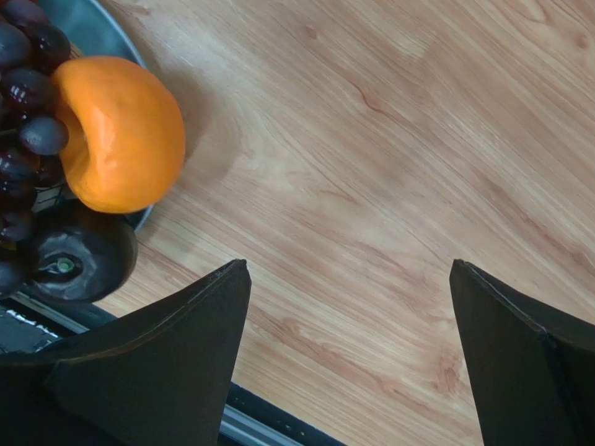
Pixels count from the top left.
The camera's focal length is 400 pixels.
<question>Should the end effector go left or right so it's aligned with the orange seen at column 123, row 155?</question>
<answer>I'd say left.</answer>
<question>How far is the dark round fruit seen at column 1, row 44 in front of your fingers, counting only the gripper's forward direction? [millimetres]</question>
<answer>Roughly 91 millimetres ahead of the tips.</answer>
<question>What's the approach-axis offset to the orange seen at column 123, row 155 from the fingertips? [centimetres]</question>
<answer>7.2 centimetres from the fingertips.</answer>
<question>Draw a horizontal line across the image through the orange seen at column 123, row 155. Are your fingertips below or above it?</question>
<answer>In the image, the fingertips are below the orange seen at column 123, row 155.</answer>
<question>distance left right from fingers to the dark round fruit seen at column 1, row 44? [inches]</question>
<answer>Roughly 6.1 inches left for the dark round fruit seen at column 1, row 44.</answer>
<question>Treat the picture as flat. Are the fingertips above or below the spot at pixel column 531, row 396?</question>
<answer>The fingertips appear above the spot at pixel column 531, row 396 in the picture.</answer>
